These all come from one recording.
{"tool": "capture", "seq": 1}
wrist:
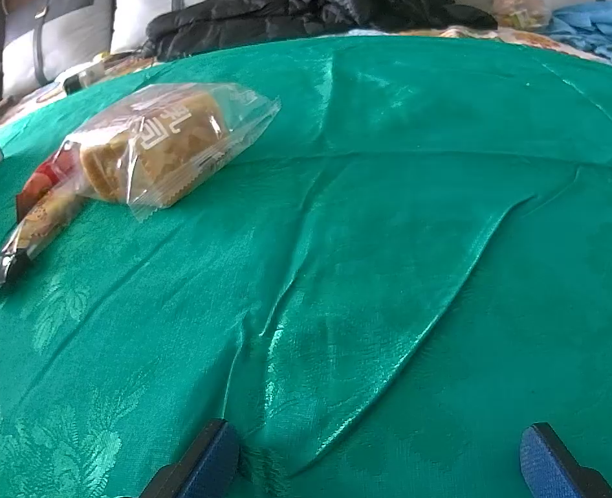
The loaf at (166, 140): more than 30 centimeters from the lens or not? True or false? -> false
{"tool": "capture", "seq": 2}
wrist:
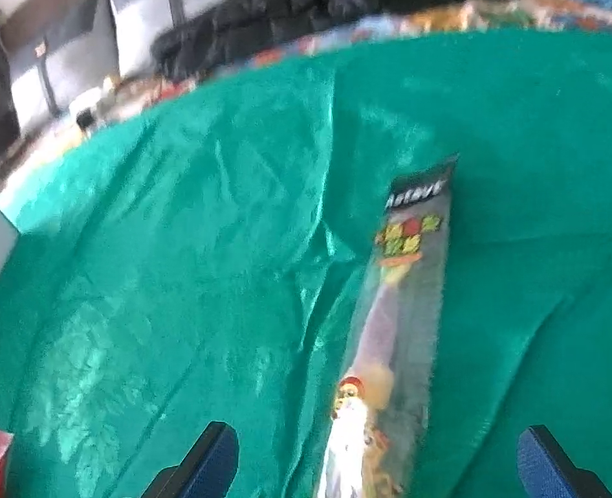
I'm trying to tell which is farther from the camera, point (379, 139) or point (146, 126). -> point (146, 126)
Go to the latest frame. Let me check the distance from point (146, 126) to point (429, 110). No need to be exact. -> 36 centimeters
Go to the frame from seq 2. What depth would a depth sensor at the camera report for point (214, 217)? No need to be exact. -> 27 centimeters
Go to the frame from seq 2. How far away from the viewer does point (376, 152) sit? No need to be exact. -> 26 centimeters
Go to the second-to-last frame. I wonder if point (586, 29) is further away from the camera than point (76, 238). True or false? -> true
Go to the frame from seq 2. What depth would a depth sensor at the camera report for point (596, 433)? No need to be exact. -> 11 centimeters
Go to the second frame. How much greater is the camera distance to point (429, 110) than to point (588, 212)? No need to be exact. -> 11 centimeters
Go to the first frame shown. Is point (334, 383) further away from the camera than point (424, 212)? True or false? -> false
